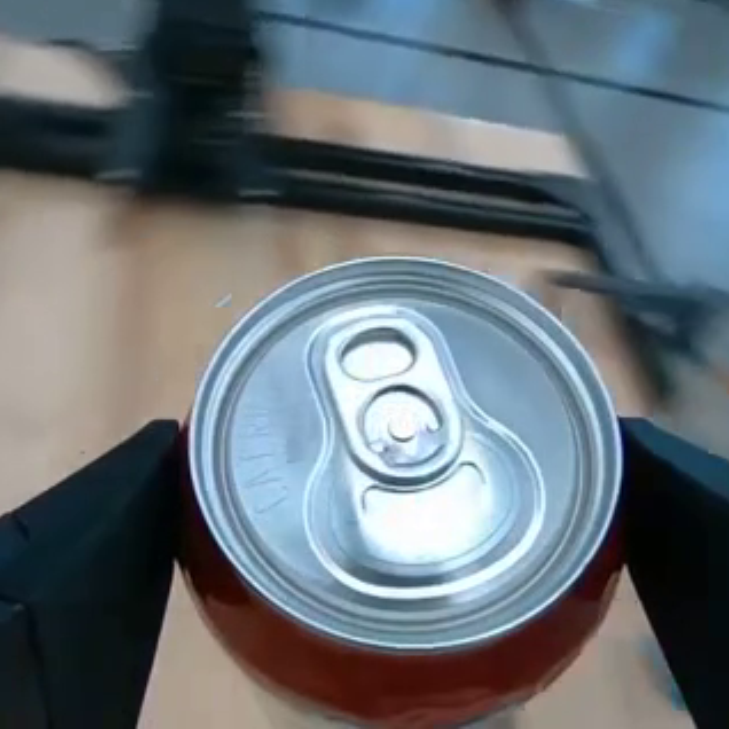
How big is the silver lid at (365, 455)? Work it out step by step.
Real size ≈ 5.4 cm
Edge pixels: (191, 455), (620, 455)
Apparent size = 620 - 191 = 429 px
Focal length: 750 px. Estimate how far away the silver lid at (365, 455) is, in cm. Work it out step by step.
Depth = focal length × real size / apparent size = 750 × 5.4 / 429 = 9.4 cm
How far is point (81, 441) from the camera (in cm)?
43.6
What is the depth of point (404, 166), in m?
0.670
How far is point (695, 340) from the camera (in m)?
0.627
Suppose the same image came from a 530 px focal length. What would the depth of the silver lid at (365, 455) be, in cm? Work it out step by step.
Depth = focal length × real size / apparent size = 530 × 5.4 / 429 = 6.7 cm
